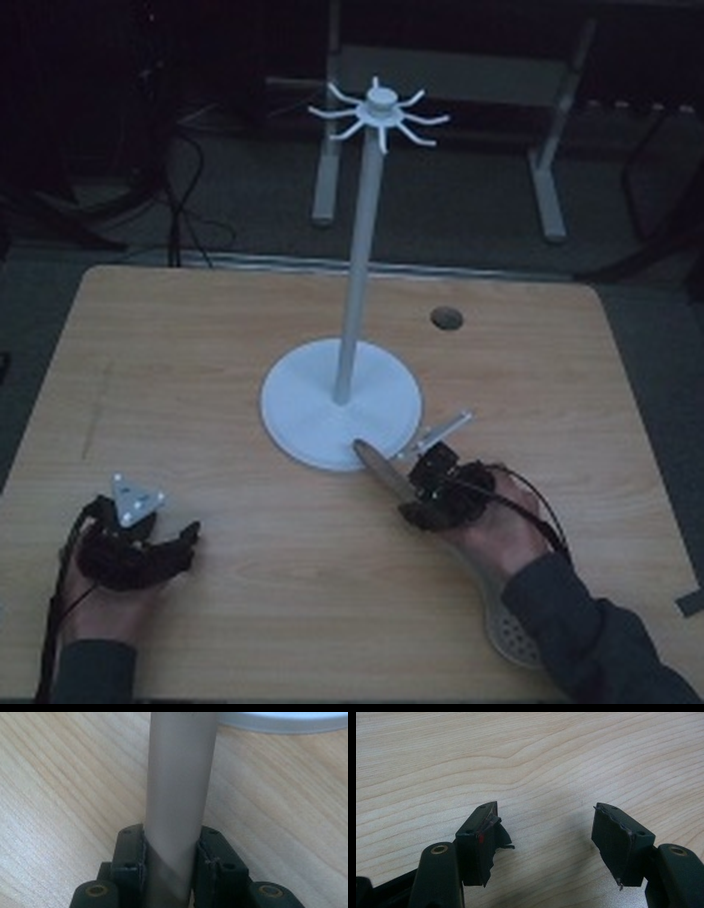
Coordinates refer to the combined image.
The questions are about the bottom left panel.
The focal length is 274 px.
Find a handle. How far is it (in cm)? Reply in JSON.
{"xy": [180, 780], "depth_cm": 7.3}
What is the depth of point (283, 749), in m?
0.129
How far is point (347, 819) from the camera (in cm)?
12.4
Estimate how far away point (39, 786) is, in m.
0.130
